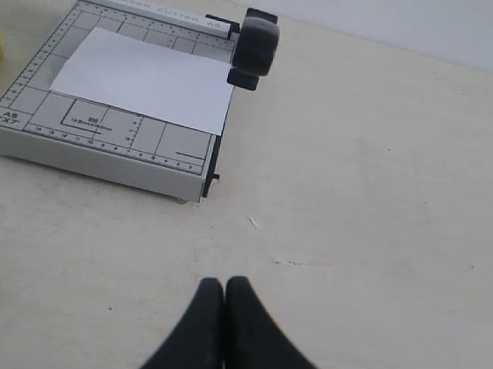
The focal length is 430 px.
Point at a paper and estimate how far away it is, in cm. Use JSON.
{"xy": [117, 70], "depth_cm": 40.2}
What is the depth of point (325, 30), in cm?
60.9
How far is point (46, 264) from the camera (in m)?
0.31
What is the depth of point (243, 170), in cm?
40.5
